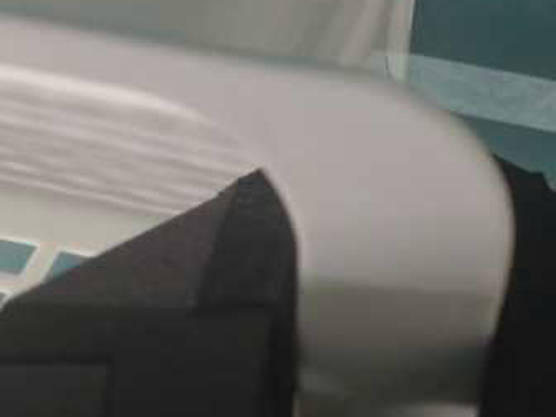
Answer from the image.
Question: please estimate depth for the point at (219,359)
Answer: That's 0.085 metres.

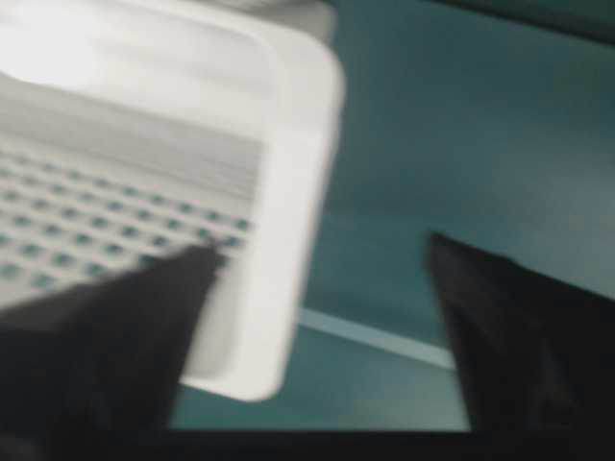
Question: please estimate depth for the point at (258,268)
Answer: That's 0.211 metres.

